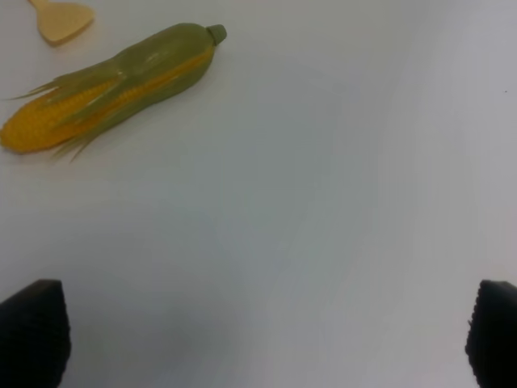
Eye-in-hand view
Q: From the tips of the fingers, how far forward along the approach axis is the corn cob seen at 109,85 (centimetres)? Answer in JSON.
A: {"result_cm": 30.3}
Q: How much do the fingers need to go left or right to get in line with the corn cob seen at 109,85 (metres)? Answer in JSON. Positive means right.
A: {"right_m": -0.114}
